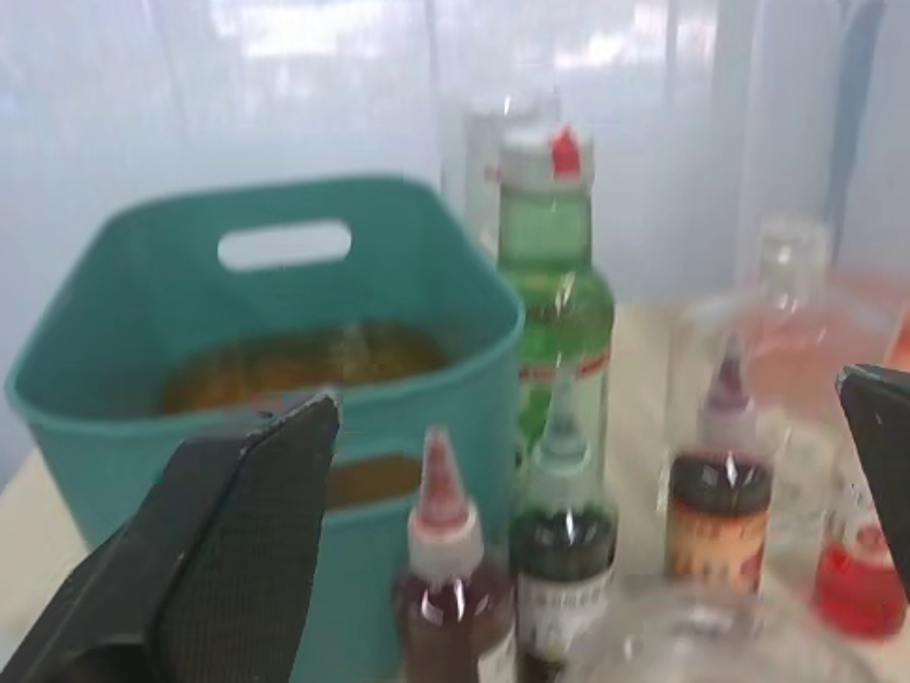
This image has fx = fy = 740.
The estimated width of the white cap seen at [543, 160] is 2.6 cm.
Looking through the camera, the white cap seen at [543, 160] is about 29.6 cm away.
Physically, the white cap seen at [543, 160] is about 3.8 cm in length.
